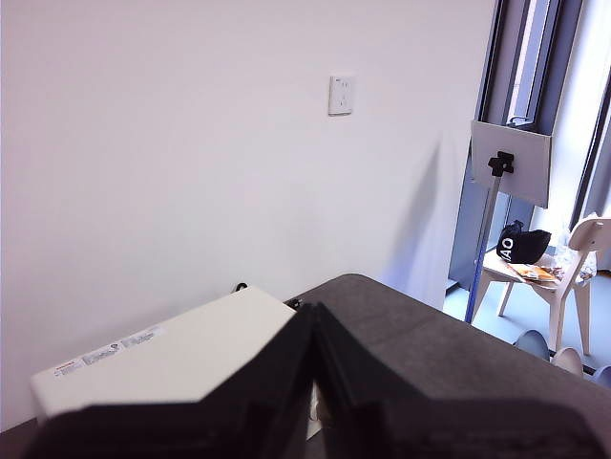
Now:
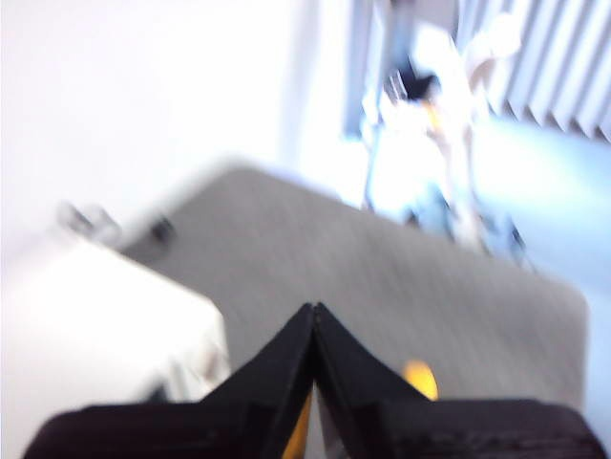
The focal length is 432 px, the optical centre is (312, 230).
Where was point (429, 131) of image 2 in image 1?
[532, 277]
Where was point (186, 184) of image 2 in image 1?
[312, 276]
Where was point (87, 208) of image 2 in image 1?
[247, 276]
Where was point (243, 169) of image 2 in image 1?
[357, 274]
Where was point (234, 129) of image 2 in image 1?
[354, 242]
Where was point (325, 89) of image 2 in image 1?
[432, 225]
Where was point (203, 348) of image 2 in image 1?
hidden
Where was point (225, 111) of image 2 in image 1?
[351, 227]
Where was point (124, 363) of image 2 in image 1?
hidden
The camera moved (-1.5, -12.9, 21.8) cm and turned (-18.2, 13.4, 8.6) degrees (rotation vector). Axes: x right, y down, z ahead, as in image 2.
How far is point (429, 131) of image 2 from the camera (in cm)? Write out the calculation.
In image 1: (532, 277)
Lens distortion: small
With the camera's turn undone = (532, 277) rotated by (18.2, -13.4, -8.6) degrees = (414, 115)
Disparity in y = 115 - 131 = -16 px
Pixels from centre = 115 - 230 = -115 px
Depth = (focal length * move down - pixels from centre * move ahead) / disparity = (432 * (-12.9) - (-115) * 21.8) / (-16) = (-5572.8 - (-2507)) / (-16) = -3065.8 / (-16) = 191.6 cm
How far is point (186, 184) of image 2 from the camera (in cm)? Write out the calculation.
In image 1: (312, 276)
Lens distortion: small
With the camera's turn undone = (312, 276) rotated by (18.2, -13.4, -8.6) degrees = (204, 144)
Disparity in y = 144 - 184 = -40 px
Pixels from centre = 144 - 230 = -86 px
Depth = (focal length * move down - pixels from centre * move ahead) / disparity = (432 * (-12.9) - (-86) * 21.8) / (-40) = (-5572.8 - (-1874.8)) / (-40) = -3698 / (-40) = 92.5 cm
